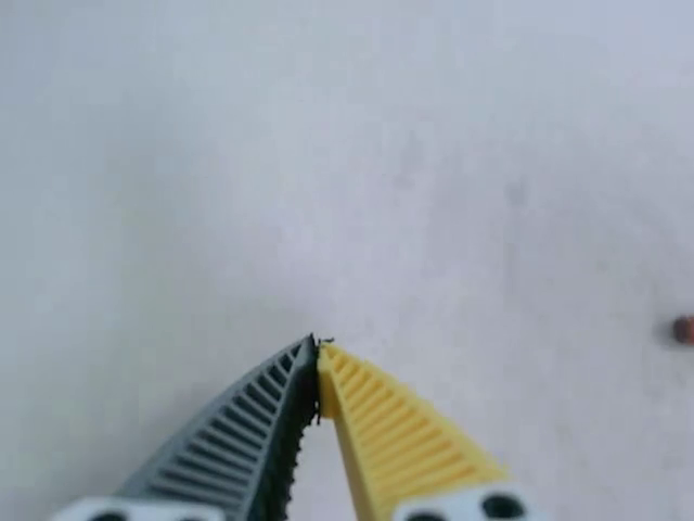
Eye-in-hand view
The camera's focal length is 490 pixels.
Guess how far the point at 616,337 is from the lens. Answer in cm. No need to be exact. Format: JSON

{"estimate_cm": 16}

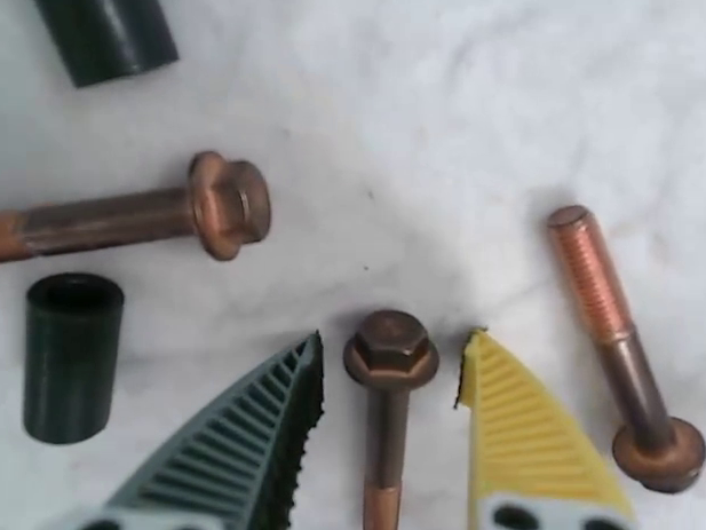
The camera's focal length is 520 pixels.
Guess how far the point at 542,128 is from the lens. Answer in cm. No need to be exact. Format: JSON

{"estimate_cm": 11}

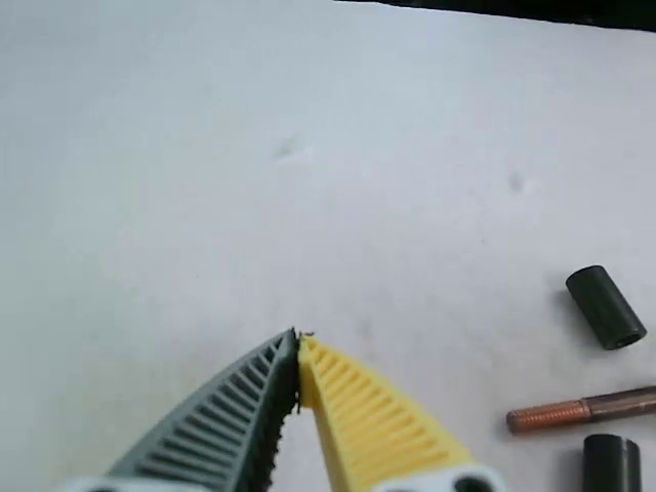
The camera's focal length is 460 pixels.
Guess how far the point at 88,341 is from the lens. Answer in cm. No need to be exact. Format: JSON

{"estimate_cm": 22}

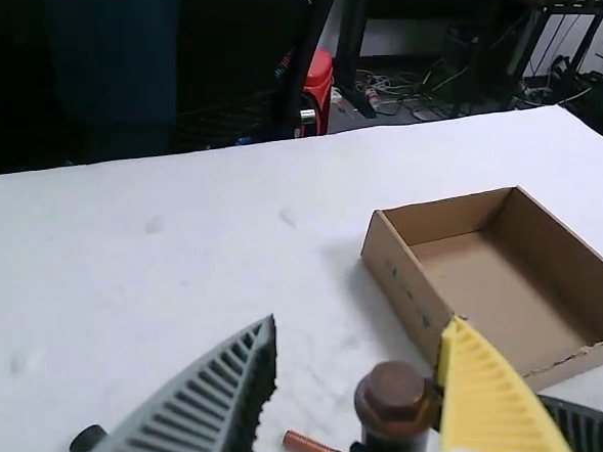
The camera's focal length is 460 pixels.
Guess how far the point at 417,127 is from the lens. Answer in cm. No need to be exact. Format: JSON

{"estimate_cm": 59}

